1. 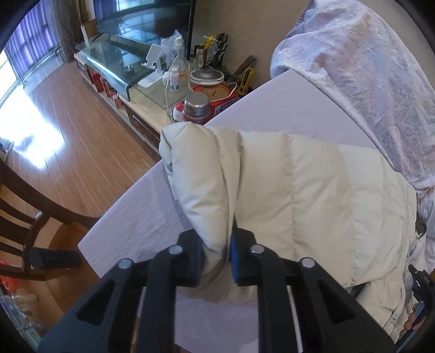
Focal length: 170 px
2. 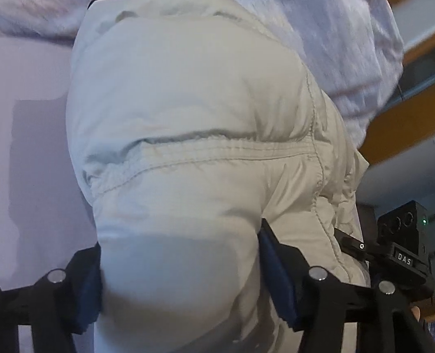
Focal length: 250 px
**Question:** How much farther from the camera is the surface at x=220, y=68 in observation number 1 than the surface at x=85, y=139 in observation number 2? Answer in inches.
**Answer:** 21.1 inches

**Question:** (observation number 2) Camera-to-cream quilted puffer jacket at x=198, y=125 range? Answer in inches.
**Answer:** approximately 3.8 inches

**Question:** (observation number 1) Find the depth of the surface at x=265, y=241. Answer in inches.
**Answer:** approximately 4.7 inches

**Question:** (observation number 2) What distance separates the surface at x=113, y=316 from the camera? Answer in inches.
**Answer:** approximately 3.2 inches

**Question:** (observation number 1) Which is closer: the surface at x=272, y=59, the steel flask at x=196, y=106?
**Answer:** the surface at x=272, y=59

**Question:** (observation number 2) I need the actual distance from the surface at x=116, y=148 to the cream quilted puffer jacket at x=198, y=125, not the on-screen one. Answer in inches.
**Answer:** approximately 1.3 inches

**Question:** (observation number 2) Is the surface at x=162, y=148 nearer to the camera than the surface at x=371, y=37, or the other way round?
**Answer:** the surface at x=162, y=148

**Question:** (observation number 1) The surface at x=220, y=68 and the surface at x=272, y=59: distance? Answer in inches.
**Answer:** approximately 14.8 inches

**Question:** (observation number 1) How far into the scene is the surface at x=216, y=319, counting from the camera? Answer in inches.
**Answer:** approximately 4.2 inches

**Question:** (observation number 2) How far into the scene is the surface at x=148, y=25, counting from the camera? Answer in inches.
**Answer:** approximately 4.0 inches

